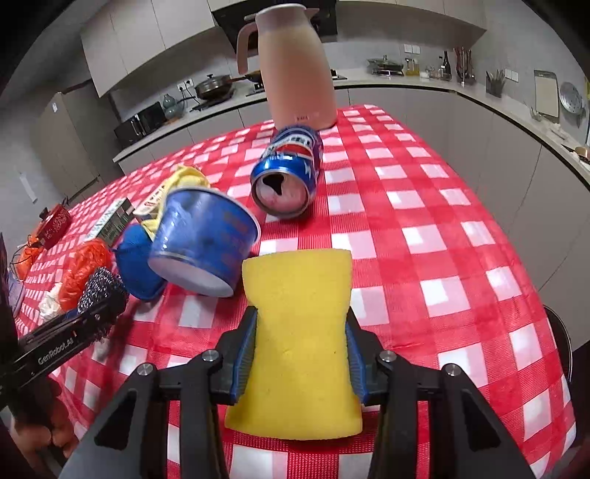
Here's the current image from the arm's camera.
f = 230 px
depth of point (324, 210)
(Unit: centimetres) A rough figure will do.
22
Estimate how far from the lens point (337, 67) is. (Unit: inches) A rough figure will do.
58
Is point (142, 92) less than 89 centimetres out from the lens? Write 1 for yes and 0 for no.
0
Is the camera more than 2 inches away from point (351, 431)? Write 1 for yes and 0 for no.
1
